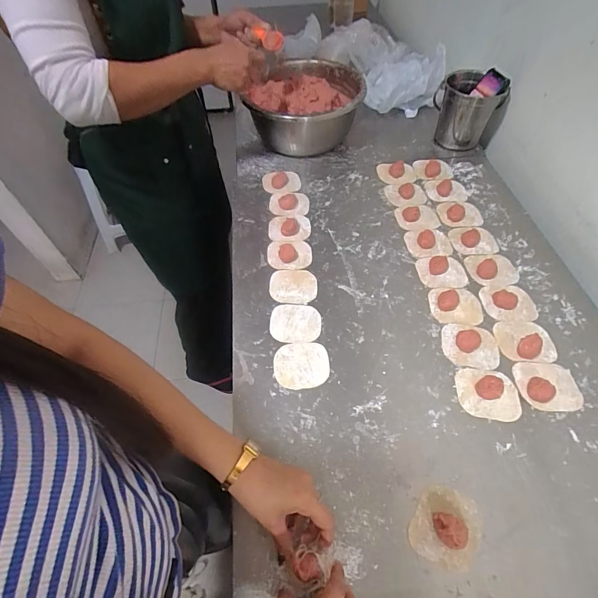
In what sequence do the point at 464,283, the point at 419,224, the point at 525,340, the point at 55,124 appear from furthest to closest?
the point at 55,124, the point at 419,224, the point at 464,283, the point at 525,340

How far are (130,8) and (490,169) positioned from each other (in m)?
0.780

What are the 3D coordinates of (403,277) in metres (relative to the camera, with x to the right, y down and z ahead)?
(0.188, -0.038, 0.635)

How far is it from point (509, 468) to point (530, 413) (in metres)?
0.087

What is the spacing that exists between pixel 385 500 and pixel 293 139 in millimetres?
739

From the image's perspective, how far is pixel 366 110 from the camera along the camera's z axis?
92.6cm

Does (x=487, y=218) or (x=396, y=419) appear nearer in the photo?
(x=396, y=419)

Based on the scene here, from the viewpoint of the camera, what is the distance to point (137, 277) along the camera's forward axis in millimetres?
1777

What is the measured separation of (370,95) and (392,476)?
882mm

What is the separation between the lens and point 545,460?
45.5 cm

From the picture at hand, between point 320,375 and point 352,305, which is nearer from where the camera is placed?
point 320,375

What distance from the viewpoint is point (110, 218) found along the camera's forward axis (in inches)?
65.58

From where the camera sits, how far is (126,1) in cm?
63.2

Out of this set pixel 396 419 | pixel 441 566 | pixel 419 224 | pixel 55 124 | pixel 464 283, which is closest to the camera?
pixel 441 566

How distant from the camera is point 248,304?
1.999 feet

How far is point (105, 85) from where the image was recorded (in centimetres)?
57.6

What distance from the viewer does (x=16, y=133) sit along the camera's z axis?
4.799 ft

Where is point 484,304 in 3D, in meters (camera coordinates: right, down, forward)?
(0.315, 0.009, 0.601)

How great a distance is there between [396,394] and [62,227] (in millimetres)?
1791

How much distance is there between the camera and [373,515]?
16.74 inches

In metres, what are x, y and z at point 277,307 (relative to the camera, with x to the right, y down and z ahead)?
(-0.036, 0.014, 0.605)

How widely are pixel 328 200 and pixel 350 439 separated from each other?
49.0cm

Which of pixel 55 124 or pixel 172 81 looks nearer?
pixel 172 81
